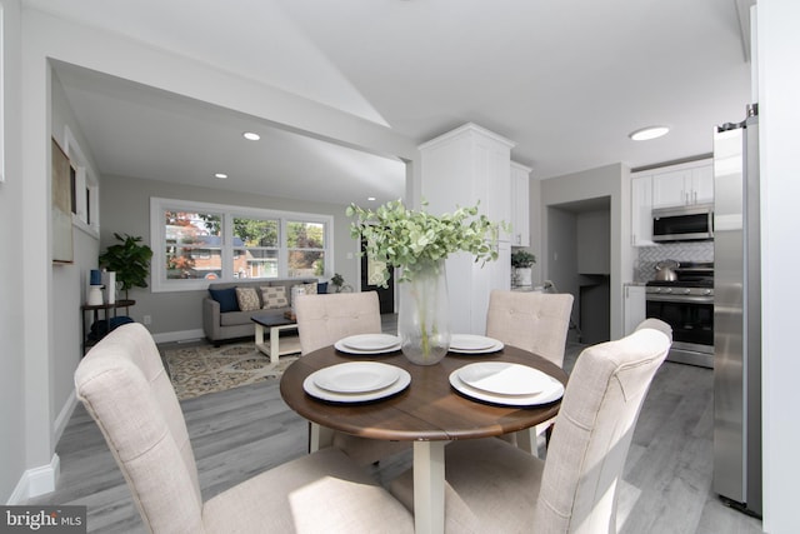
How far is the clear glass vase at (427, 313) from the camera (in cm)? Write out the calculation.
Endpoints: (420, 265), (425, 365)
Real span ≈ 37.7 cm
Span in the image = √((425 − 420)² + (365 − 265)²) = 100 px
Focal length ≈ 330 px
Depth = focal length × real span / span in the image = 330 × 37.7 / 100 = 124.4 cm
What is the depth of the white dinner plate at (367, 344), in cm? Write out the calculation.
Endpoints: (334, 344), (401, 344)
Real span ≈ 29.0 cm
Span in the image = 401 − 334 = 67 px
Depth = focal length × real span / span in the image = 330 × 29.0 / 67 = 142.8 cm
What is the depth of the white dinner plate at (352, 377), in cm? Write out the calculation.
Endpoints: (312, 377), (399, 377)
Real span ≈ 28.3 cm
Span in the image = 399 − 312 = 87 px
Depth = focal length × real span / span in the image = 330 × 28.3 / 87 = 107.3 cm
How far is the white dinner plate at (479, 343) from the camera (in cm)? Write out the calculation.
Endpoints: (449, 343), (504, 345)
Real span ≈ 24.0 cm
Span in the image = √((504 − 449)² + (345 − 343)²) = 55 px
Depth = focal length × real span / span in the image = 330 × 24.0 / 55 = 144.0 cm
